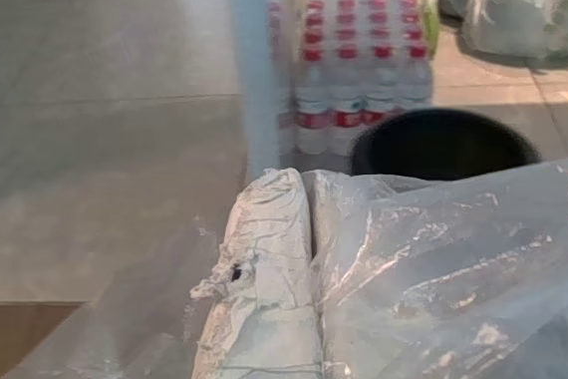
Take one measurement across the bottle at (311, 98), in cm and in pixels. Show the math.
True size ≈ 20.1 cm
Edges: (310, 46), (314, 154)
Size in the image = √((314 − 310)² + (154 − 46)²) = 108 px
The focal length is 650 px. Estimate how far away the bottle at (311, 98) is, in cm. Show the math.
Distance = focal length × true size / size in the image = 650 × 20.1 / 108 = 121.0 cm
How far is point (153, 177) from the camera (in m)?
1.25
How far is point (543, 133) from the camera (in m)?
1.24
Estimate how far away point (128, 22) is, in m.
1.80
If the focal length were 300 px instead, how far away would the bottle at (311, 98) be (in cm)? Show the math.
Distance = focal length × true size / size in the image = 300 × 20.1 / 108 = 55.8 cm
